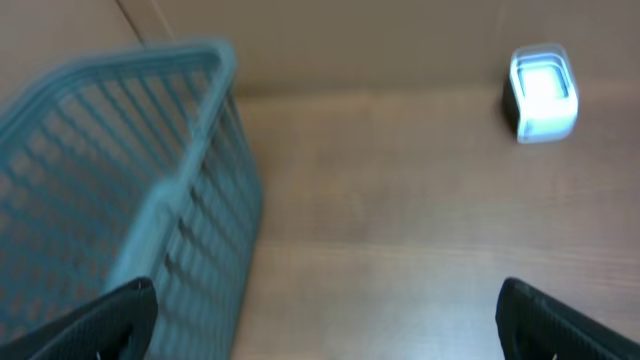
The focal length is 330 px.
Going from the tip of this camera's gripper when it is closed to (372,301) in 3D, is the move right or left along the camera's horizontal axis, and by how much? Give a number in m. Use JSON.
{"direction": "right", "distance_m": 0.071}

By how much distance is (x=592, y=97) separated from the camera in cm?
59.2

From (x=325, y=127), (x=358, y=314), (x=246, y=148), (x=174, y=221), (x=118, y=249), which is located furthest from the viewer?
(x=325, y=127)

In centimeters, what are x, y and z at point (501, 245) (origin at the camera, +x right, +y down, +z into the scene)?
(25.9, 9.3, 46.6)

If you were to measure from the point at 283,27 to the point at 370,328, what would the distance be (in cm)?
58.2

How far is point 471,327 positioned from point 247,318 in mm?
306

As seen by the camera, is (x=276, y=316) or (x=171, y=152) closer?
(x=276, y=316)

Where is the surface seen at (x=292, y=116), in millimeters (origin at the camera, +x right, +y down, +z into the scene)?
(-64, -139, 701)

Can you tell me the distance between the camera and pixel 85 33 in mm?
598

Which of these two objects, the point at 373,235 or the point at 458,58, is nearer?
the point at 373,235

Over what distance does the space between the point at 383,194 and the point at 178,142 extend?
0.357 meters

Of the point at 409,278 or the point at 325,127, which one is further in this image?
the point at 325,127

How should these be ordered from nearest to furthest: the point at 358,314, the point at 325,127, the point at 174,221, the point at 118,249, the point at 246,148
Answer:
the point at 174,221
the point at 358,314
the point at 246,148
the point at 118,249
the point at 325,127

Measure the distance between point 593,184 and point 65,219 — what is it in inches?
30.87

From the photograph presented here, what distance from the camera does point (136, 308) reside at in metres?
0.086

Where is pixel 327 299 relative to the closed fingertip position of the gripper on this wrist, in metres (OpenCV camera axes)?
(0.009, 0.137, 0.371)

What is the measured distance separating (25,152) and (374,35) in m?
0.595

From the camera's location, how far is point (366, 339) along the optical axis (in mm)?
427

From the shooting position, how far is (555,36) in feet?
1.979

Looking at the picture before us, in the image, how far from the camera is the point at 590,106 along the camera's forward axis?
1.905 feet

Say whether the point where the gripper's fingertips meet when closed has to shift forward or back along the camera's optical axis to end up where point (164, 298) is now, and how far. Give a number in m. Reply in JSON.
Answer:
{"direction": "forward", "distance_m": 0.179}

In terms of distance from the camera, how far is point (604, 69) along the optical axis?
2.059ft

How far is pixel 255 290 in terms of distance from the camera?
49.3cm

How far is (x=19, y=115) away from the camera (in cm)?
38.1

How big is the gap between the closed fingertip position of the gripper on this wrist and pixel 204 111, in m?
0.300

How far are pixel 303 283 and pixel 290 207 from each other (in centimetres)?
13.7

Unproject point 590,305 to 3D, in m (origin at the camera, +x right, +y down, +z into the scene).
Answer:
(0.339, 0.157, 0.405)
